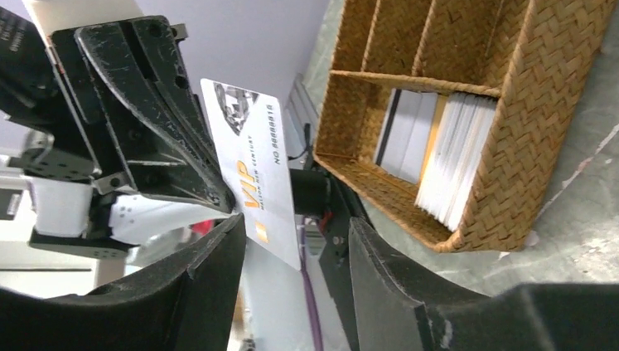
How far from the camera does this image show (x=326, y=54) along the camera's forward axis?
59.7cm

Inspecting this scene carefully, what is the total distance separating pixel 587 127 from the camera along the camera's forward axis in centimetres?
20.9

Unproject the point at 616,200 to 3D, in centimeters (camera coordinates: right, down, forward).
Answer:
(16.5, 1.3, 19.1)

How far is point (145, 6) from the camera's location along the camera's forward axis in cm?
55.8

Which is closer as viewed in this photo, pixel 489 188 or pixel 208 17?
pixel 489 188

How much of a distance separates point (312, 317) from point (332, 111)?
0.289 metres

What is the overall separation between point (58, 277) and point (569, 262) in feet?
10.947

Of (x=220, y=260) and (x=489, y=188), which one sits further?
(x=489, y=188)

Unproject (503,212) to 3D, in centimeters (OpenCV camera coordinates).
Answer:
(11.7, 2.3, 21.6)

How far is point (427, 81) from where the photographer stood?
0.824 ft

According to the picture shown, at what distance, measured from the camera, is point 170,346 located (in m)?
0.070

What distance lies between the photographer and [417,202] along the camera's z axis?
0.271 m

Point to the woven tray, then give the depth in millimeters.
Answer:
(532,138), 205 millimeters

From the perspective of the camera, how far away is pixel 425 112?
0.340 m

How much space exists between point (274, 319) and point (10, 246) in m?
2.804

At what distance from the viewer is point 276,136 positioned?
0.139 meters

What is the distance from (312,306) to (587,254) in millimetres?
376

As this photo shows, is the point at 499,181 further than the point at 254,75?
No
